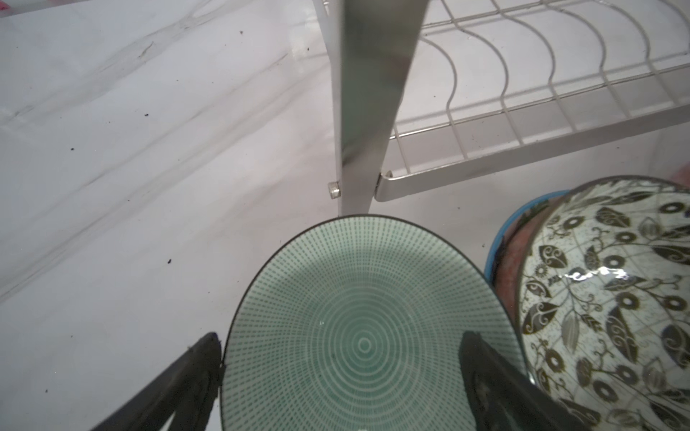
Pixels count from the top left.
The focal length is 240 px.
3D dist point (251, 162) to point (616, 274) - 253 mm
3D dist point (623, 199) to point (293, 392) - 185 mm
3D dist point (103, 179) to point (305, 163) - 162 mm
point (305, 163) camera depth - 197 mm
